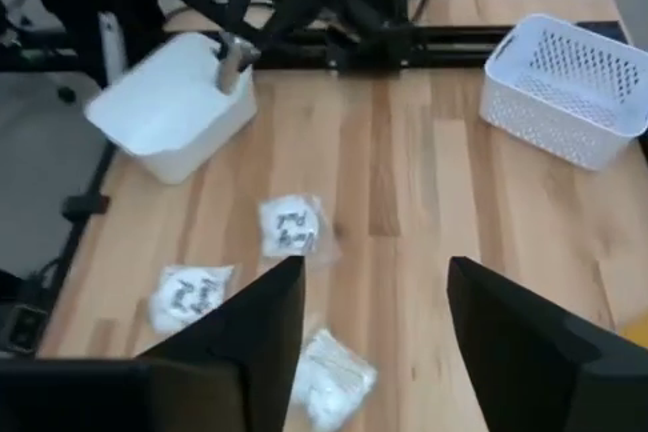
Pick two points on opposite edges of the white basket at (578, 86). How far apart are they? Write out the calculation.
Real span ~ 16.8 cm
Edges: (544, 148), (596, 35)
Apparent span = sqrt((596 - 544)**2 + (148 - 35)**2) = 124 px
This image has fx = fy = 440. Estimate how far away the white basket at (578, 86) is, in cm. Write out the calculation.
Depth = focal length * real span / apparent span = 440 * 16.8 / 124 = 59.6 cm
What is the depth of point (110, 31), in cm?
61.3
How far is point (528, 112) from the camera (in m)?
0.54
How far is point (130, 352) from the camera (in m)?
0.47
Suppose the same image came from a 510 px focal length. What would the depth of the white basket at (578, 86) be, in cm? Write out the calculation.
Depth = focal length * real span / apparent span = 510 * 16.8 / 124 = 69.1 cm
